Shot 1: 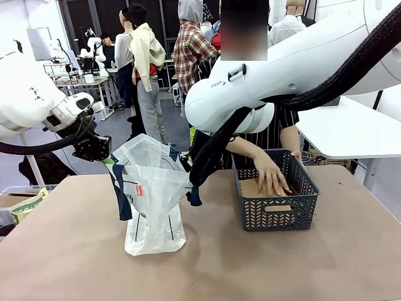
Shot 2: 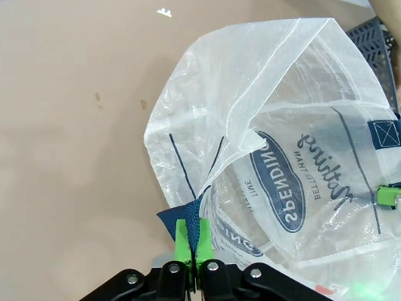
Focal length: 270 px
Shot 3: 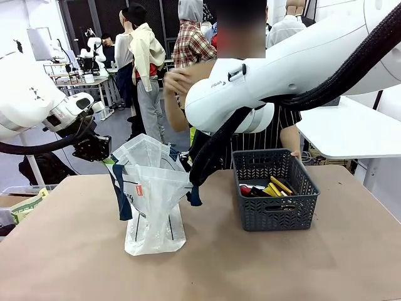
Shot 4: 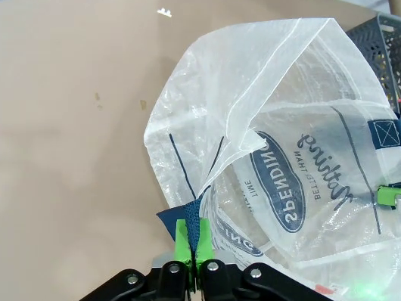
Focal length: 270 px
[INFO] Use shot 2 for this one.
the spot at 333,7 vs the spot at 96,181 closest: The spot at 96,181.
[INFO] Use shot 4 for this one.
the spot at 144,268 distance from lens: 33.9 centimetres.
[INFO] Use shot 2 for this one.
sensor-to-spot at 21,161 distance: 29.5 centimetres.
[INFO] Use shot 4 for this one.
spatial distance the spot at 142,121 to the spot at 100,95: 6.6 centimetres.
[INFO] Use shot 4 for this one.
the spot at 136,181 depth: 34.2 centimetres.
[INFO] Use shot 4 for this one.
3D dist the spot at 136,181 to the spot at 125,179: 1.4 centimetres.
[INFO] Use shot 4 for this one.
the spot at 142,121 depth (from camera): 34.7 centimetres.
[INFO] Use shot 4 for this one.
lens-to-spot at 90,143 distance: 32.5 centimetres.
